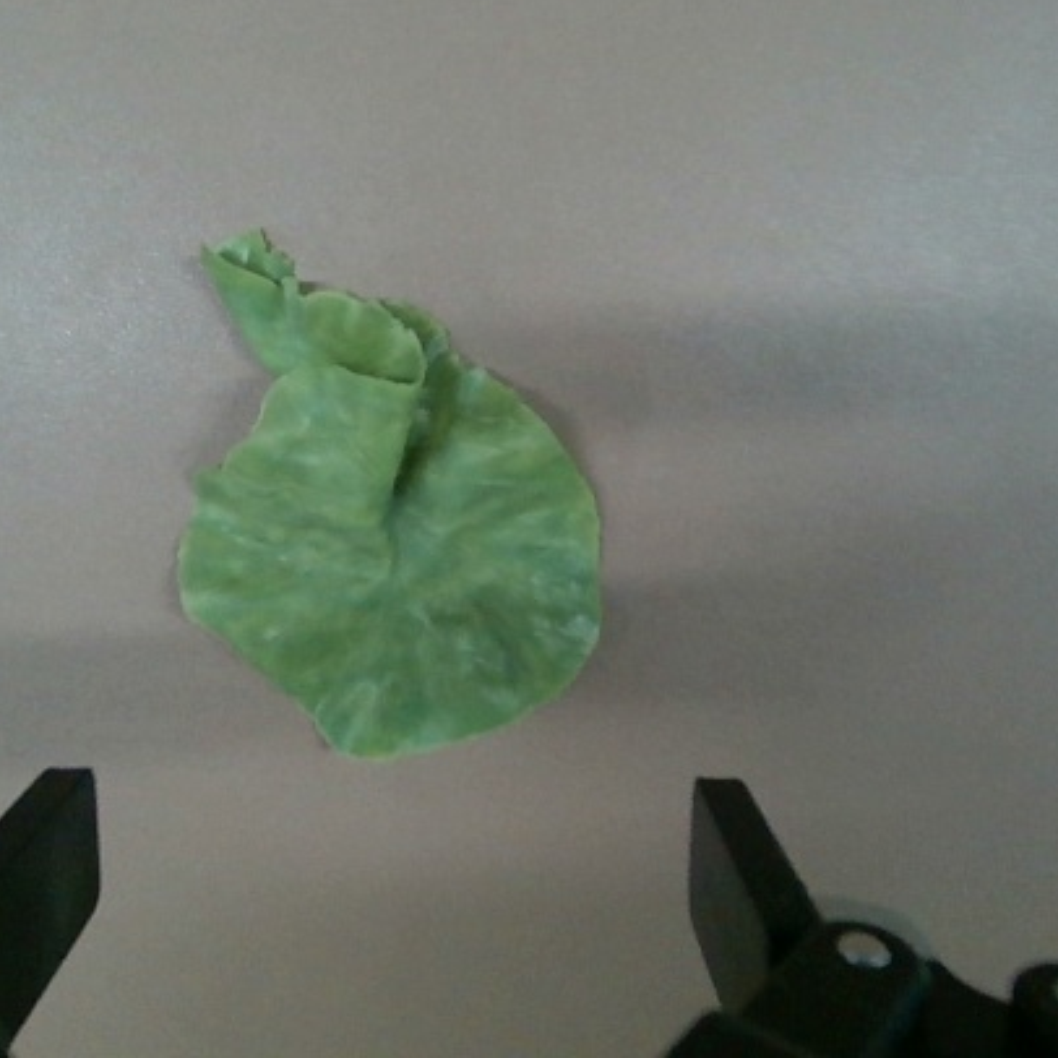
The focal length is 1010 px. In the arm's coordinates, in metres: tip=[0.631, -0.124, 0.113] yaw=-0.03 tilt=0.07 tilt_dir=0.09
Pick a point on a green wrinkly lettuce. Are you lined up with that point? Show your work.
Green wrinkly lettuce: at (394, 543)
Spot straight below the gripper: (393, 637)
Offset right in the picture ≈ 0.001 m
Offset up in the picture ≈ 0.027 m
Picture right, in the arm's axes = (cos(yaw), sin(yaw)) = (cos(-0.03), sin(-0.03)) = (1.000, -0.030)
Picture up, in the arm's axes = (-sin(yaw), cos(yaw)) = (0.030, 1.000)
Move = offset right × picture right + offset up × picture up = 0.001 × (1.000, -0.030) + 0.027 × (0.030, 1.000) = (0.002, 0.027) m
Target = tip + move = (0.631, -0.124) + (0.002, 0.027) = (0.633, -0.097) m
Length of the move = √(0.002² + 0.027²) = 0.027 m
Lined up (within 0.02 m)? 0.027 ≥ 0.02, so no
